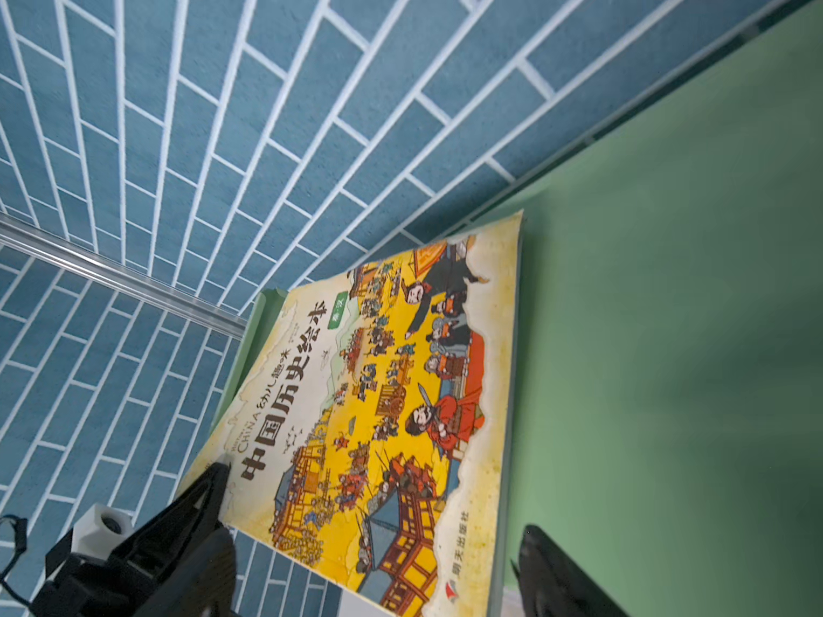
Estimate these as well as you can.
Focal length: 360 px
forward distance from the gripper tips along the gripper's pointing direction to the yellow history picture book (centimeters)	11
